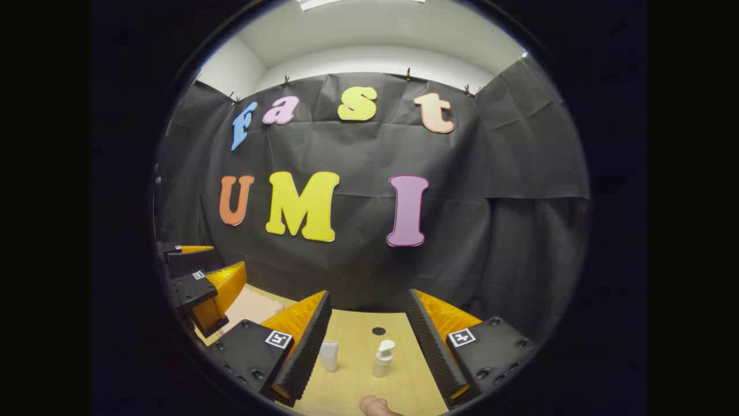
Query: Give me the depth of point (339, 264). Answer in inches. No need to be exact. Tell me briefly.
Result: The distance between the lens and point (339, 264) is 30 inches.
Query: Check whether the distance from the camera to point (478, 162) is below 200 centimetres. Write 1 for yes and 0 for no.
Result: 1
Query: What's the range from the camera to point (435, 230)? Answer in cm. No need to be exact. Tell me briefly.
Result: From the viewpoint of this photo, point (435, 230) is 78 centimetres away.
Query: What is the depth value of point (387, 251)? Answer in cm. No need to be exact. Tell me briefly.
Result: The camera sees point (387, 251) at a depth of 75 centimetres.
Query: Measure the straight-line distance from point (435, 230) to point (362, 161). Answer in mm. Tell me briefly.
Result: The distance separating point (435, 230) and point (362, 161) is roughly 452 millimetres.
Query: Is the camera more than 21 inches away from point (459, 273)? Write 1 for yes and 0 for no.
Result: 1
